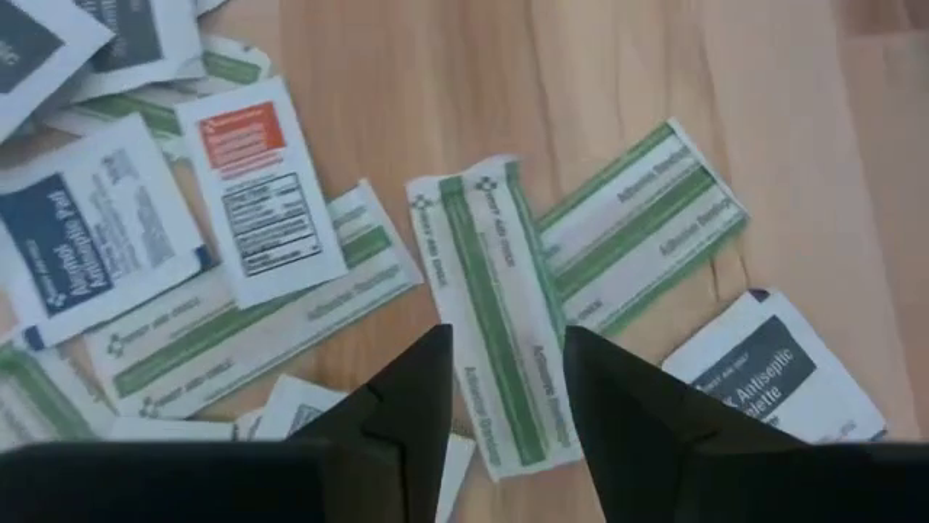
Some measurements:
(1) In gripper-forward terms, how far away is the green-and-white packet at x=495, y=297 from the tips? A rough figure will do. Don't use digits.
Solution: One inch
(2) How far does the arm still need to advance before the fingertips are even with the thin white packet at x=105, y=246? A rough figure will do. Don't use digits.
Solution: One inch
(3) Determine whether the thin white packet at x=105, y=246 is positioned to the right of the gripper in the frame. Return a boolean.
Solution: False
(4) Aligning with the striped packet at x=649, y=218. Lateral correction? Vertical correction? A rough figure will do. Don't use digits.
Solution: Two inches to the right, then one inch up
